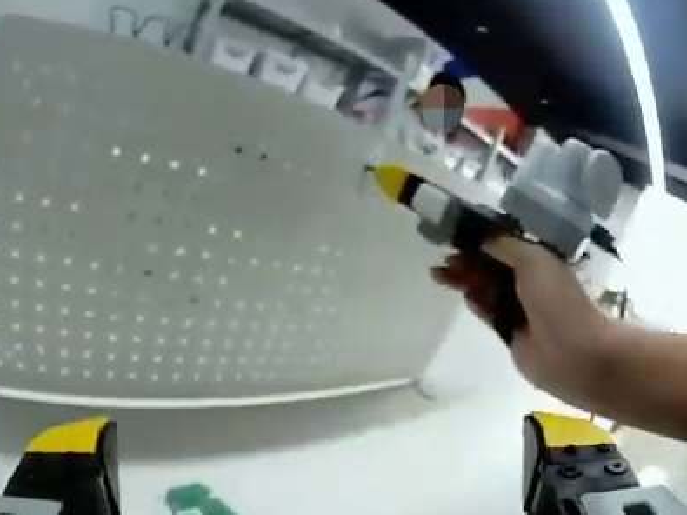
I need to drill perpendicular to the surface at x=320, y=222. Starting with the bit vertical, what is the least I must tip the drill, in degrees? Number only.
89

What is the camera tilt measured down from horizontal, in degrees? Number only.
15

